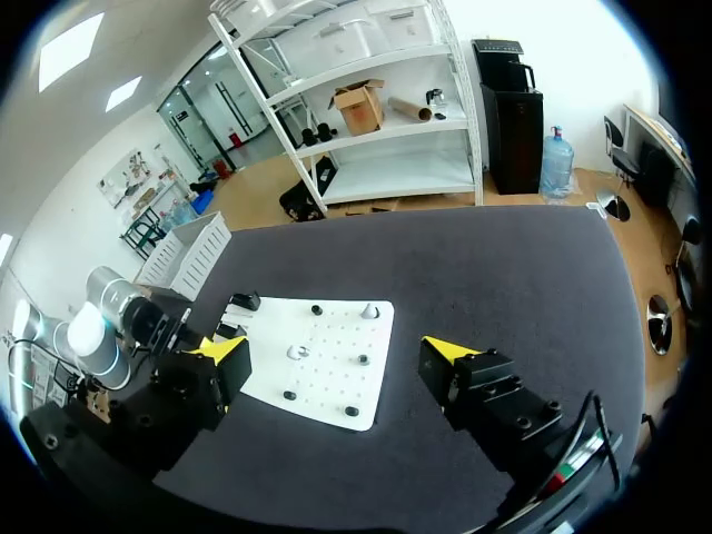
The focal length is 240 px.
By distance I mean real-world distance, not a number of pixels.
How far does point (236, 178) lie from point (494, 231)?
4.249 m

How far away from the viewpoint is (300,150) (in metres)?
1.403

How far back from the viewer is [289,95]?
1089mm

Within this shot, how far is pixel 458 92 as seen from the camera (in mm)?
1091

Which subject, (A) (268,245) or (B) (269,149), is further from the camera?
(B) (269,149)

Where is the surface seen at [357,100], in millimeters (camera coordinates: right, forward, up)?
(78, 1001, 811)

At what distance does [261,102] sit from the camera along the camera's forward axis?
45.13 inches

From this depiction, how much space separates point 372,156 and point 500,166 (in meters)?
1.056

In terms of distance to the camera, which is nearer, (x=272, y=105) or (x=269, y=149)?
(x=272, y=105)

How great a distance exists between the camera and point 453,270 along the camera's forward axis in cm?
28.5

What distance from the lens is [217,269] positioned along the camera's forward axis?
512 mm

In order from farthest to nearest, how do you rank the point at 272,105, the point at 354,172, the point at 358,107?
the point at 354,172
the point at 272,105
the point at 358,107

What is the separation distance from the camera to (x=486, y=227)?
0.305m

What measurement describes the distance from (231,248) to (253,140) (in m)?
4.072

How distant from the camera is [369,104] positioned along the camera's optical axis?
1035 mm

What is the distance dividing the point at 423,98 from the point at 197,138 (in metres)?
3.848

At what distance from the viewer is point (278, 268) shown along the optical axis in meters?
0.422

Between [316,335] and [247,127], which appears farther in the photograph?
[247,127]

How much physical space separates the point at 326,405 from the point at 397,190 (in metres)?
1.435

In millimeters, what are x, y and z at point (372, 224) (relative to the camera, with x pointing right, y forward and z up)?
(52, 405, 62)

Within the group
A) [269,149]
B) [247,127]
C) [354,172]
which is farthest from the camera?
[269,149]

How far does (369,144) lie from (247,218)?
1.499 meters

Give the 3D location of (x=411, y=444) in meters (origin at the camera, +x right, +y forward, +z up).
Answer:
(0.068, 0.173, -0.184)
